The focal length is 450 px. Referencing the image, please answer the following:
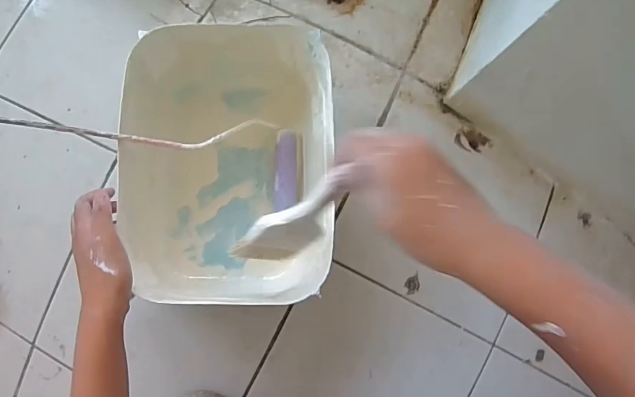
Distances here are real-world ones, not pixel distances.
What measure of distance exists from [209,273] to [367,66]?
373 millimetres

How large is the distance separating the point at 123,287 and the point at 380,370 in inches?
14.59

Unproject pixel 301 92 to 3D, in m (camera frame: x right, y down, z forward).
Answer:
(-0.019, -0.138, 0.567)

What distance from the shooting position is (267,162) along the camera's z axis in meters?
0.594

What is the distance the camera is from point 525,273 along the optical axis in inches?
9.87

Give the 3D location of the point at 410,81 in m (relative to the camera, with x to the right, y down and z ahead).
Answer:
(0.142, -0.177, 0.648)

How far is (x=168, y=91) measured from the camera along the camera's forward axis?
1.832ft

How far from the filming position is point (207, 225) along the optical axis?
566mm

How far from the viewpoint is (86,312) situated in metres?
0.354

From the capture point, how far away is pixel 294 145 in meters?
0.576

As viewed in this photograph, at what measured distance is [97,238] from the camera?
1.236ft

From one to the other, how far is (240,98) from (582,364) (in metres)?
0.501

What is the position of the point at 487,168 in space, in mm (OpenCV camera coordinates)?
(260, -50, 644)

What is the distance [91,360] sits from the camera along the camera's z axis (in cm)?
33.7

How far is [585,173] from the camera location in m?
0.658
